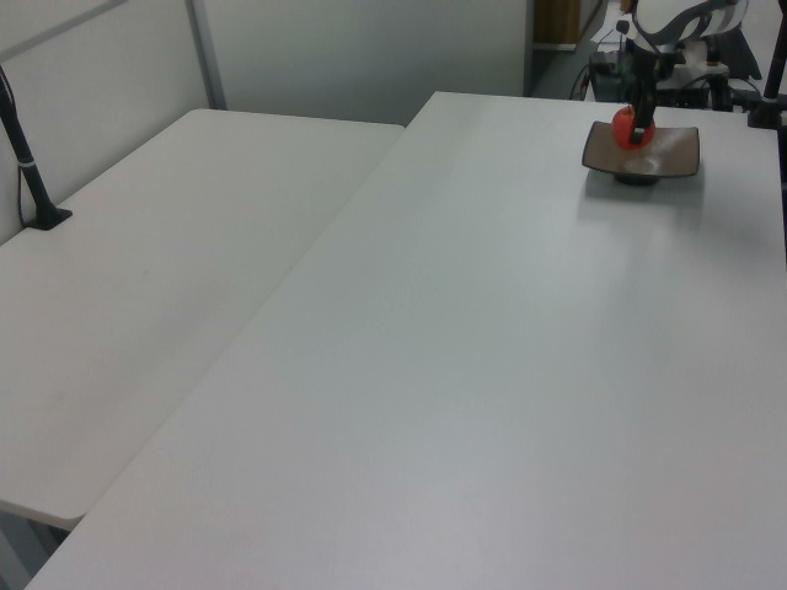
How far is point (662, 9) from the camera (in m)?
1.14
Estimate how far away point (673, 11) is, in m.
1.13
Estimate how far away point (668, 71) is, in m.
1.33
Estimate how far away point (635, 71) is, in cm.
135.0
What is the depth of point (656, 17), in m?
1.15
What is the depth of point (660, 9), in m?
1.14
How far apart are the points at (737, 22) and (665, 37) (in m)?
0.13
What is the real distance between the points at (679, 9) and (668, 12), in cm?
1.8
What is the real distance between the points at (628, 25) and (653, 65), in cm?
8.5
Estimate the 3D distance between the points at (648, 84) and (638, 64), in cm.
3.9
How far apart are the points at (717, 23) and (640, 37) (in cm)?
15.8
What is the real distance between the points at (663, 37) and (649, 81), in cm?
18.2
